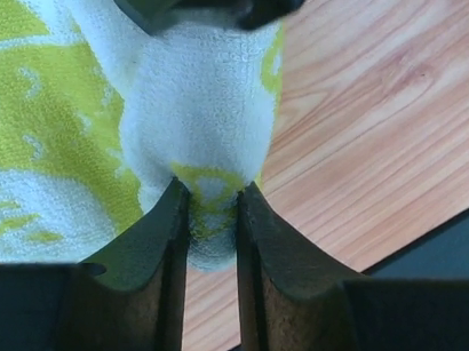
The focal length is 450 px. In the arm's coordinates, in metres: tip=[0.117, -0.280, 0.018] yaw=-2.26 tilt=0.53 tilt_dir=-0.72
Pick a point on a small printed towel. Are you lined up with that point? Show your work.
Small printed towel: pixel (30, 122)
Where the gripper would land: (213, 190)
Error right in the image ≈ -0.055 m
Error up in the image ≈ 0.026 m
Image right, in the arm's axes = (cos(yaw), sin(yaw)) = (cos(-2.26), sin(-2.26)) = (-0.636, -0.772)
Image up, in the arm's axes = (-sin(yaw), cos(yaw)) = (0.772, -0.636)
Move = error right · image right + error up · image up = -0.055 · (-0.636, -0.772) + 0.026 · (0.772, -0.636) = (0.055, 0.026) m
New position = tip + move = (0.117, -0.280) + (0.055, 0.026) = (0.172, -0.254) m
Distance to move = √(0.055² + 0.026²) = 0.061 m
Lined up (within 0.02 m)? 0.061 ≥ 0.02, so no
